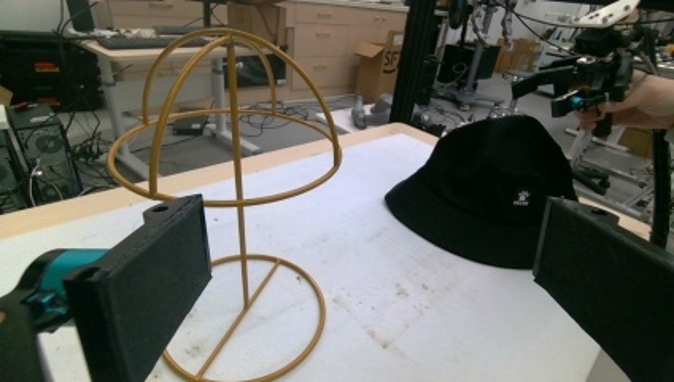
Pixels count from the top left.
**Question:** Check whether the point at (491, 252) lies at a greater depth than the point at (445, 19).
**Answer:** no

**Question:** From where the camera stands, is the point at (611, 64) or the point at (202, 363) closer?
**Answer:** The closer one is the point at (202, 363).

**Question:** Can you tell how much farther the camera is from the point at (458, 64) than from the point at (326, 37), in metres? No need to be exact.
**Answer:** Roughly 0.6 metres farther from the camera.

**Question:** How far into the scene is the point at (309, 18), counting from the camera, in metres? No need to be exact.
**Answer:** About 2.9 metres from the camera.

